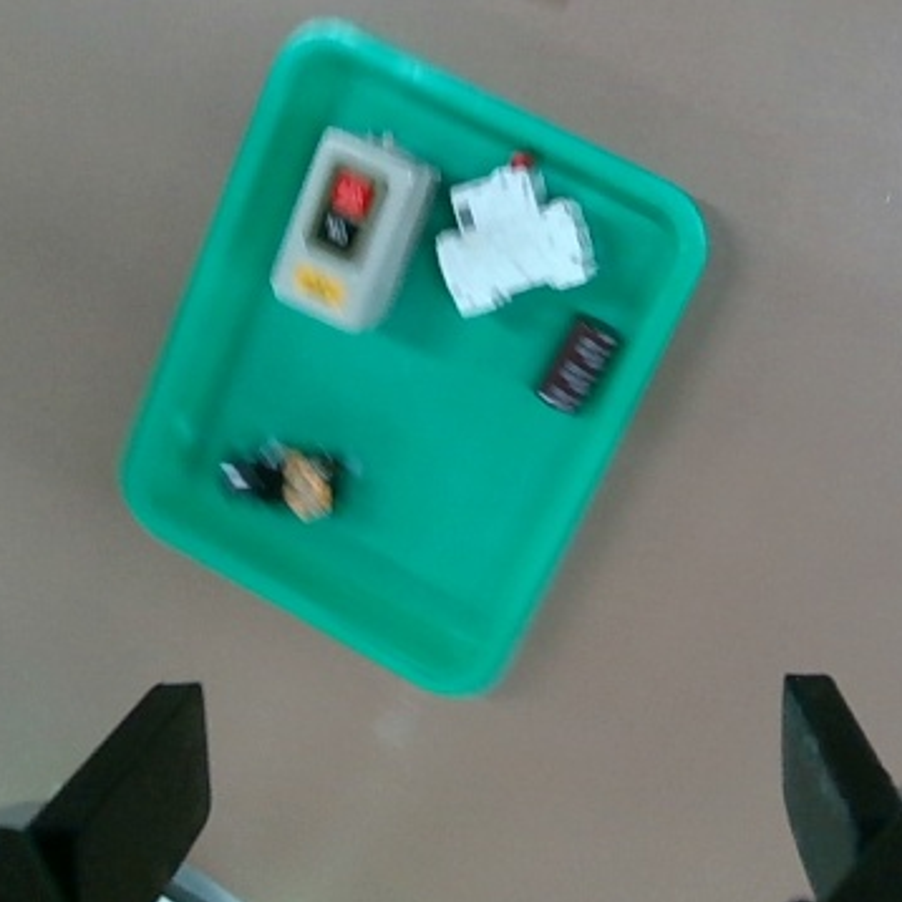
the switch box at <346, 225> gripper-relative location - left 0.106 m / up 0.085 m / forward 0.369 m
viewer distance to the white breaker at <512, 240> - 0.530 m
Camera frame vertical offset sign from the gripper axis for the white breaker at <512, 240> - up
